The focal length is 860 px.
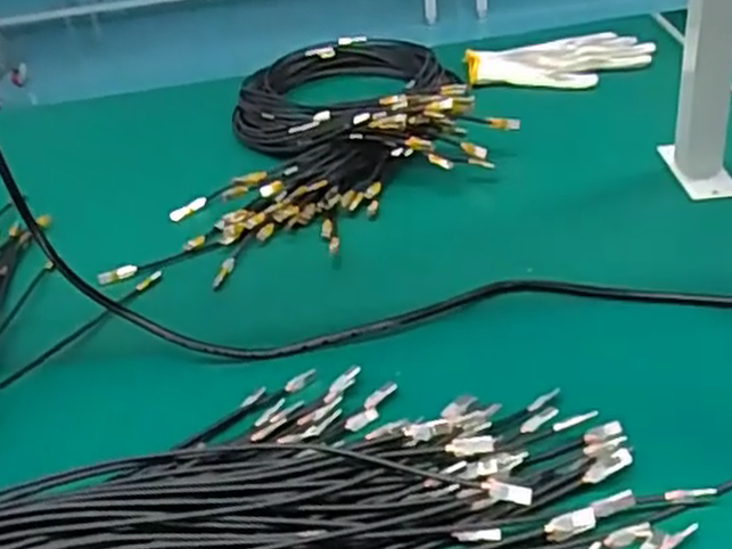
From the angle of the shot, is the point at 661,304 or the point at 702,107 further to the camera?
the point at 702,107

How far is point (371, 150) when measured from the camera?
2.689 feet

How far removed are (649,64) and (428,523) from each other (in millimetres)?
672

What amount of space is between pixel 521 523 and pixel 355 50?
771mm

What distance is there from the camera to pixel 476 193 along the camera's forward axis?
0.762 m

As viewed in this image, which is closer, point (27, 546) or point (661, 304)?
point (27, 546)

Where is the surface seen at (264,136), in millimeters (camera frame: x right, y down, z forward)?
(-106, -145, 894)

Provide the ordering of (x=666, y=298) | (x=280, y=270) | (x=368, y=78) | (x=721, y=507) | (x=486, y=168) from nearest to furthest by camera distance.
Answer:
(x=721, y=507), (x=666, y=298), (x=280, y=270), (x=486, y=168), (x=368, y=78)

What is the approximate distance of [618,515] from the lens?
1.426 ft

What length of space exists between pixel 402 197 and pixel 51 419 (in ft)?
1.156

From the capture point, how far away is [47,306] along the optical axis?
0.707 m

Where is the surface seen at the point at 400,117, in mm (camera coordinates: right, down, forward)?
(31, -144, 790)

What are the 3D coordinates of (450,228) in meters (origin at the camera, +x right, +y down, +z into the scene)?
(0.071, -0.039, 0.726)

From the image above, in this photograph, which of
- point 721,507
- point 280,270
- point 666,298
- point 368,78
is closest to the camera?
point 721,507

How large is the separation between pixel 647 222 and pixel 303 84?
501 mm

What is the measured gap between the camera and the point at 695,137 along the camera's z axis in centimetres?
70.7

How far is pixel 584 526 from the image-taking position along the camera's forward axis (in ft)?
1.416

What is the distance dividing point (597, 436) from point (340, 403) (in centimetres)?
15.5

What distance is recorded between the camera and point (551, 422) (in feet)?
1.597

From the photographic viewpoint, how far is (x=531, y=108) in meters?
0.886

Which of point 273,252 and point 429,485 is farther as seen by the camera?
point 273,252

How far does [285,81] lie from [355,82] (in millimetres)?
103

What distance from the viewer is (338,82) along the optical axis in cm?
106.9
